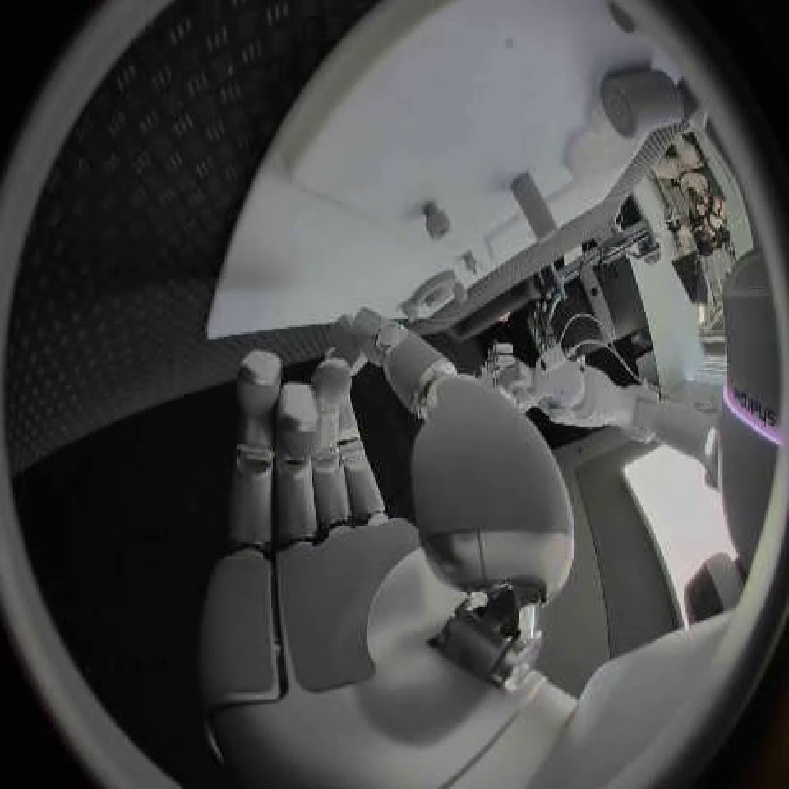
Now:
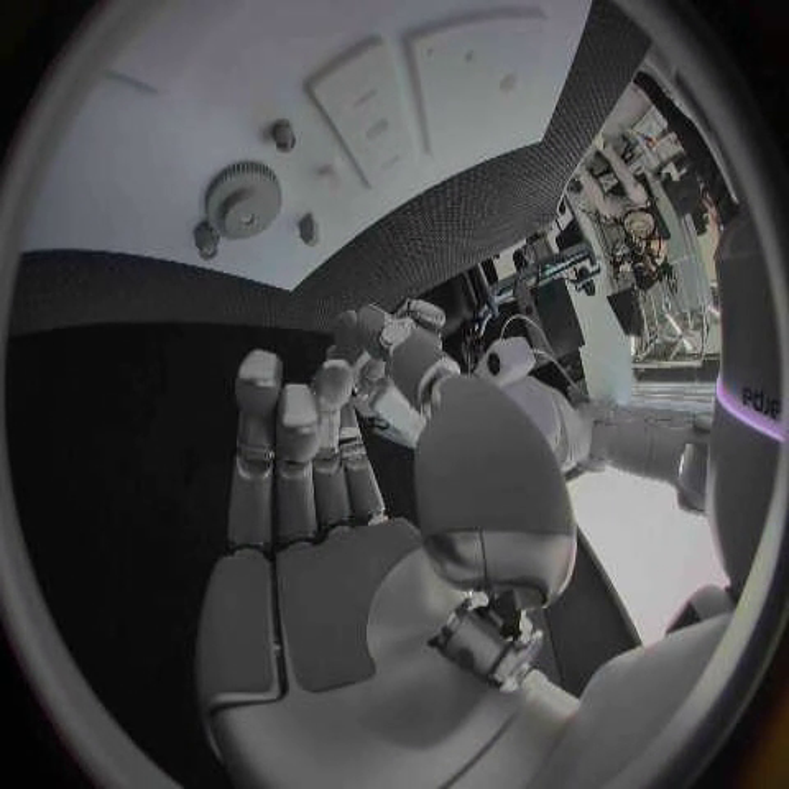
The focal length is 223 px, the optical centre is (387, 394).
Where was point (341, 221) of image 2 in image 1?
[470, 278]
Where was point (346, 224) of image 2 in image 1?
[472, 278]
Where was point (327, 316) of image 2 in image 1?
[434, 323]
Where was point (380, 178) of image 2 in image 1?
[500, 256]
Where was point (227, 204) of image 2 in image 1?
[428, 296]
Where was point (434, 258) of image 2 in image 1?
[517, 272]
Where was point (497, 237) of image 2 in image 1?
[565, 247]
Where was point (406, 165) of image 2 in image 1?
[516, 246]
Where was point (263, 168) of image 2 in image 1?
[447, 273]
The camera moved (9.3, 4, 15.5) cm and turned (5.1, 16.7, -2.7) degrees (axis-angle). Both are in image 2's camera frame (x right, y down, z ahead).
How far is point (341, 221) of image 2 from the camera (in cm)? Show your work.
Same point in image 1: (470, 278)
Lens distortion: too large to triangulate
Depth ~ 22.1 cm
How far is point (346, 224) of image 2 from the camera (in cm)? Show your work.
Same point in image 1: (472, 278)
Lens distortion: too large to triangulate
Depth ~ 23.1 cm
